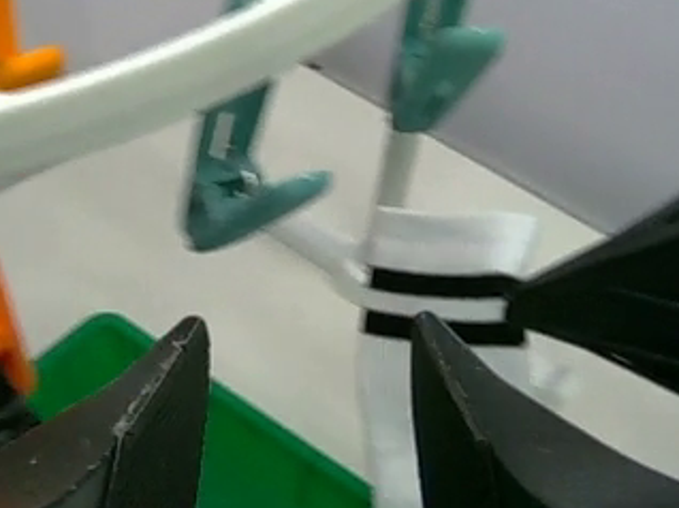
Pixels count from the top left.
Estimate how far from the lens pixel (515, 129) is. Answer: around 89.2 cm
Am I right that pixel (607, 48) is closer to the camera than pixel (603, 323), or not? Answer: no
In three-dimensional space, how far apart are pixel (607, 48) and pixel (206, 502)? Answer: around 54.5 cm
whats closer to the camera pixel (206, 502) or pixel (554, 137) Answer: pixel (206, 502)
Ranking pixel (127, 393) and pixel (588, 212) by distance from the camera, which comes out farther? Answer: pixel (588, 212)
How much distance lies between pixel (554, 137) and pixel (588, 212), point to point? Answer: around 8.7 cm
